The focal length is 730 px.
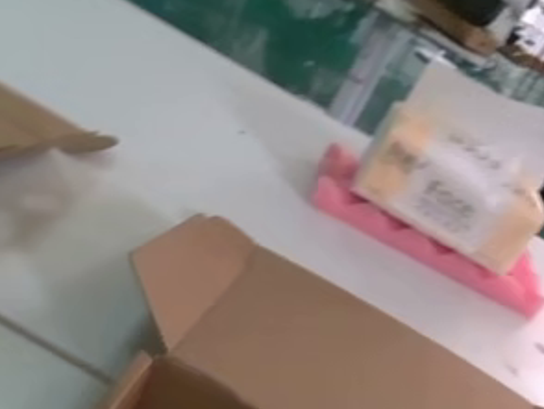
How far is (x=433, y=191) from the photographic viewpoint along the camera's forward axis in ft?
1.976

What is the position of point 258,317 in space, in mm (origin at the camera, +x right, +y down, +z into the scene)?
(-7, 64, 408)

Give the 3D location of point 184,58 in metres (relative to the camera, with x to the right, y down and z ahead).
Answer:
(-0.094, -0.157, 0.817)

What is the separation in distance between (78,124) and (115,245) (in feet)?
0.483

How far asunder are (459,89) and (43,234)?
334mm

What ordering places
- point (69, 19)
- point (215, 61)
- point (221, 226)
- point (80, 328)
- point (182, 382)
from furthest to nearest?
point (215, 61)
point (69, 19)
point (221, 226)
point (80, 328)
point (182, 382)

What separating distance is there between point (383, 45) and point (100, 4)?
1.382m

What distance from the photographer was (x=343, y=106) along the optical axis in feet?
7.107

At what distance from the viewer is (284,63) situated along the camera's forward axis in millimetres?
4056

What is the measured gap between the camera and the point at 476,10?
1.846 m

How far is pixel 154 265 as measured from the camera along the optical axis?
361mm

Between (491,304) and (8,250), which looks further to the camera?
(491,304)

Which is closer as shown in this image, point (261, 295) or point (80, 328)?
point (80, 328)

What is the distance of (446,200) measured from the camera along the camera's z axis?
0.602 metres

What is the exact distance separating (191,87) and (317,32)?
4265 mm

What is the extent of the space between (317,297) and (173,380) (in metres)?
0.180

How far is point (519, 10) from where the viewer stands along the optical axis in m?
1.887

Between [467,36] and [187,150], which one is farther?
[467,36]

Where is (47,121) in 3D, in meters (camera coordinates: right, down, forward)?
(-0.164, -0.060, 0.551)

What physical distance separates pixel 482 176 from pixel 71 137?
32.6 centimetres

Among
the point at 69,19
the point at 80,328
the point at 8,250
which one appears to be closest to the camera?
the point at 80,328

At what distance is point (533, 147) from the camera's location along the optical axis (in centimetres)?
60.0

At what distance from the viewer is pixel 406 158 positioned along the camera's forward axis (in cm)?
59.9
